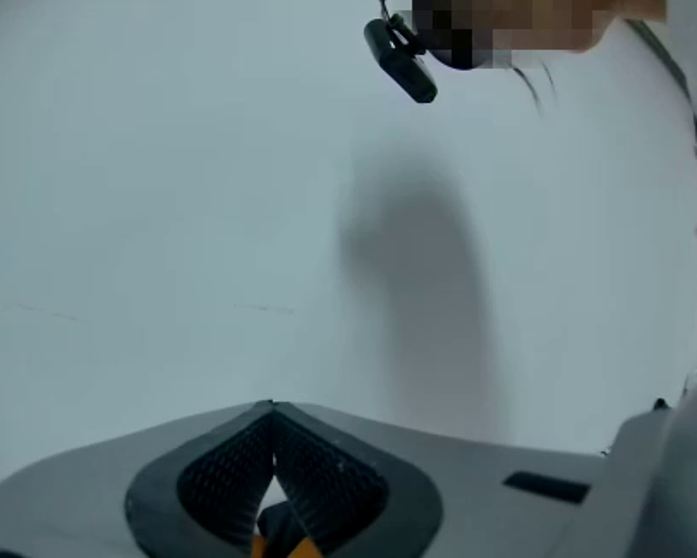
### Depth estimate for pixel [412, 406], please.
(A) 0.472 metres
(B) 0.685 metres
(A) 0.472 metres

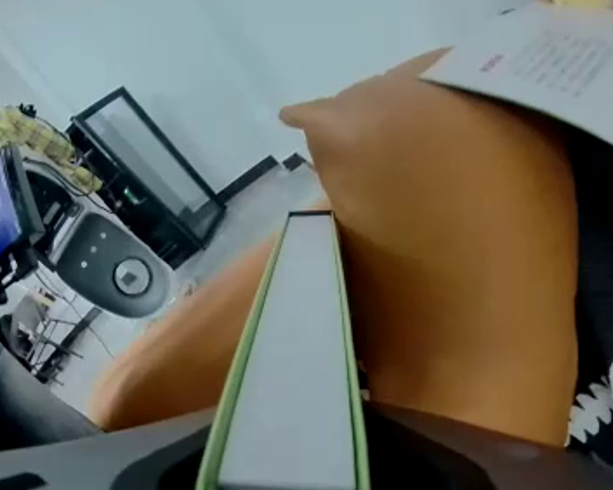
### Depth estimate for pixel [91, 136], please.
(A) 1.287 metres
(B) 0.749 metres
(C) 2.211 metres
(A) 1.287 metres

